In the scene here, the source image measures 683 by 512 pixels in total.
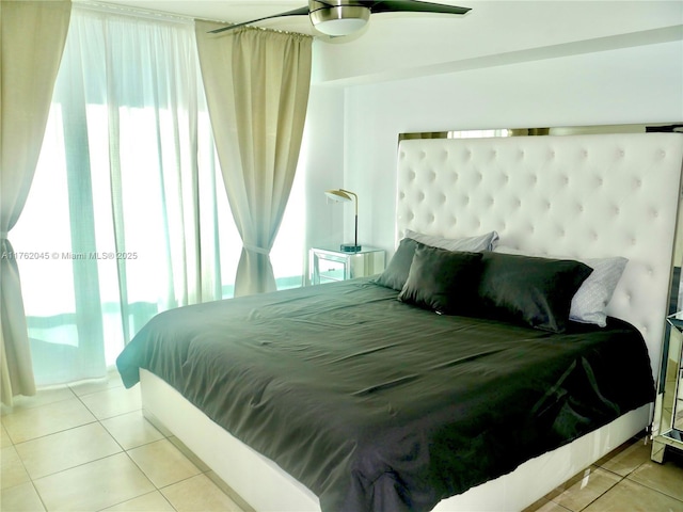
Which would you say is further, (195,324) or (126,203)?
(126,203)

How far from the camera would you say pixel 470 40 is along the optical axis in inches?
128

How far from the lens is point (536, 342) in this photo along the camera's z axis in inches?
101

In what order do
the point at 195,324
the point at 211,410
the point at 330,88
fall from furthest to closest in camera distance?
1. the point at 330,88
2. the point at 195,324
3. the point at 211,410

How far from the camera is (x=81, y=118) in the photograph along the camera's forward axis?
137 inches

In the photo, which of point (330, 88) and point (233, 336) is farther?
point (330, 88)

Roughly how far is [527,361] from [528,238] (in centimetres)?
126

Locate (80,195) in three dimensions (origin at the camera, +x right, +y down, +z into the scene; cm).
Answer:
(-169, -39, 354)

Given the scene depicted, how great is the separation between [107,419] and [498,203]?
2.76m

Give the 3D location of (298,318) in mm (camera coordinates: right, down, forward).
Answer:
(-242, 349, 3043)

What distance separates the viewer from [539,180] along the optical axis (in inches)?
130

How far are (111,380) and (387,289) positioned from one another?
6.64 ft

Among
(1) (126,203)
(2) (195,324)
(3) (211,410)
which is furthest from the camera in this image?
(1) (126,203)

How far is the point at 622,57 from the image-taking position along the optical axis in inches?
115

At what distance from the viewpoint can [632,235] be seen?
2914 millimetres

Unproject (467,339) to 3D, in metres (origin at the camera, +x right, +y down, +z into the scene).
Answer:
(0.61, 0.41, 2.64)

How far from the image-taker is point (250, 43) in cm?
404

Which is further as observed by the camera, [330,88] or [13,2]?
[330,88]

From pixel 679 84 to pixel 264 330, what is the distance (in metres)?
2.44

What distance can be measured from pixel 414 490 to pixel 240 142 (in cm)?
303

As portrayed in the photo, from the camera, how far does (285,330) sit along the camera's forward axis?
282 centimetres

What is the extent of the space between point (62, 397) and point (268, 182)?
208 centimetres

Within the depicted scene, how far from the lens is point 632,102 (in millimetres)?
2906
